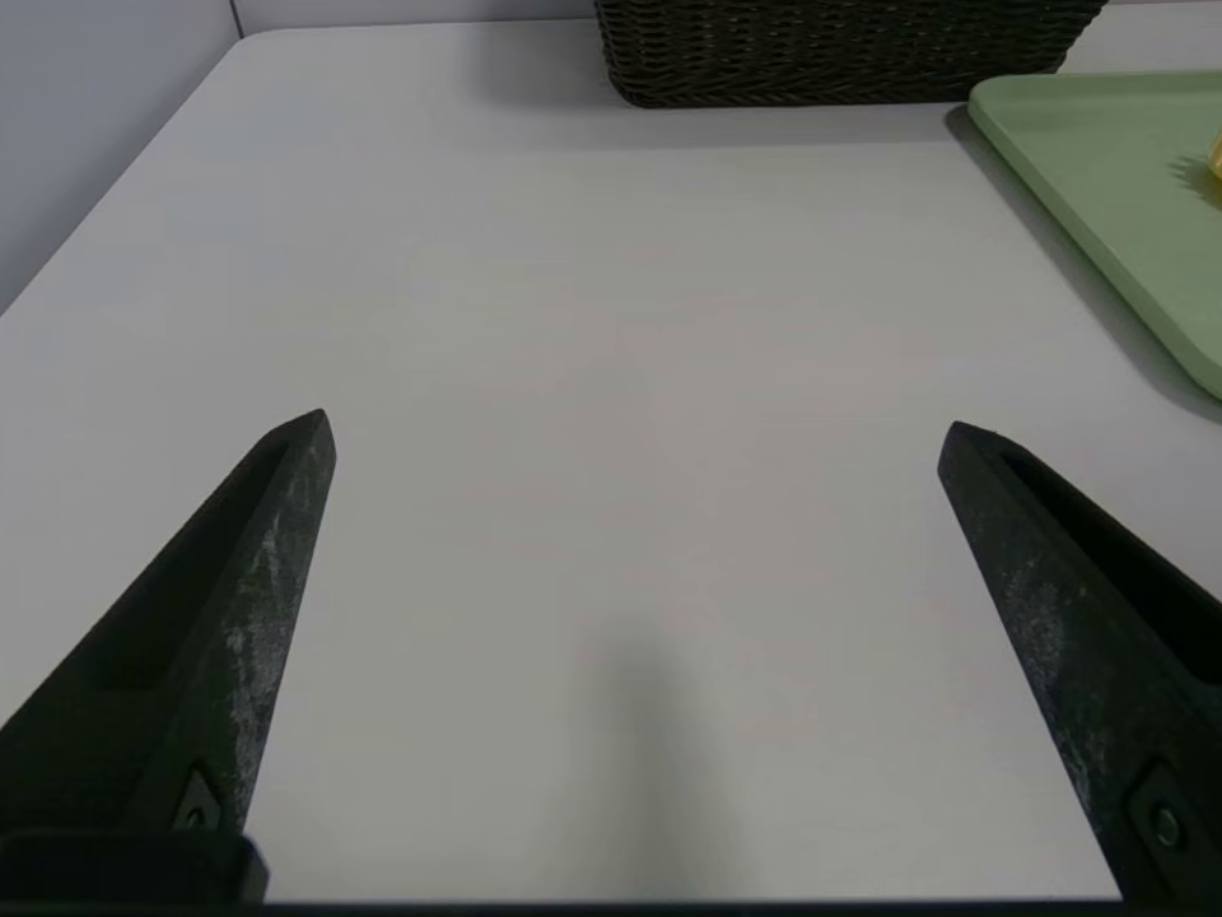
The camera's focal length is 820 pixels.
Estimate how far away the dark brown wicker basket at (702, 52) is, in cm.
41.9
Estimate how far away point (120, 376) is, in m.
0.291
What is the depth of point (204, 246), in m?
0.353
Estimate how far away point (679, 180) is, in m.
0.382
